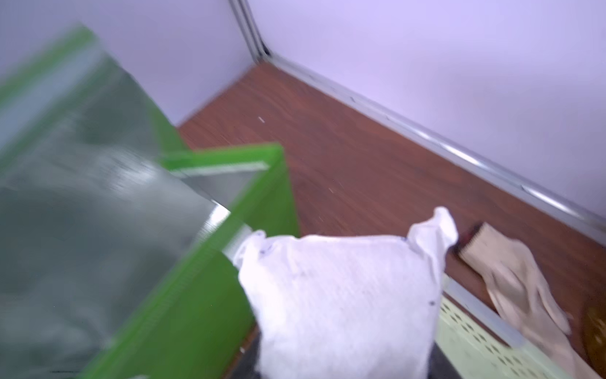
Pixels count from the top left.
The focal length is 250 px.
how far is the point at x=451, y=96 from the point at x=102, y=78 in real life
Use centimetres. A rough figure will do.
41 centimetres
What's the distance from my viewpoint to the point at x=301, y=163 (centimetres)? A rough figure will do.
48 centimetres
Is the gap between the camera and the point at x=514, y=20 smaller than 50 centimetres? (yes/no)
yes
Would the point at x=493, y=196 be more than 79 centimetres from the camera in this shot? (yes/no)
no
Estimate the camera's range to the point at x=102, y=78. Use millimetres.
188 millimetres
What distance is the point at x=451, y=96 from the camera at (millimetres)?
358 millimetres
